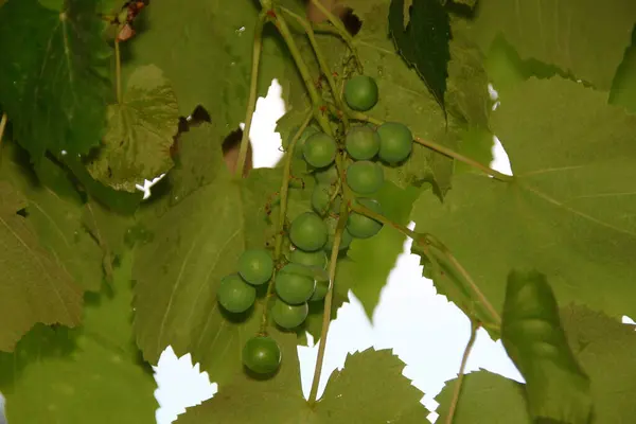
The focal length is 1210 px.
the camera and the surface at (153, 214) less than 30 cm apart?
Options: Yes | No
No
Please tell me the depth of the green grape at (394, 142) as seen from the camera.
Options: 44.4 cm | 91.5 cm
44.4 cm
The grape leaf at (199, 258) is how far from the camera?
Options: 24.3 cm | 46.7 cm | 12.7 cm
46.7 cm
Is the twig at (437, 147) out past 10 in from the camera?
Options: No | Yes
Yes
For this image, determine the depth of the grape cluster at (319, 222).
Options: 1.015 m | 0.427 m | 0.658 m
0.427 m
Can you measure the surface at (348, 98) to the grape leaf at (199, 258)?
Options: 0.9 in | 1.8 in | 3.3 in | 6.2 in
3.3 in
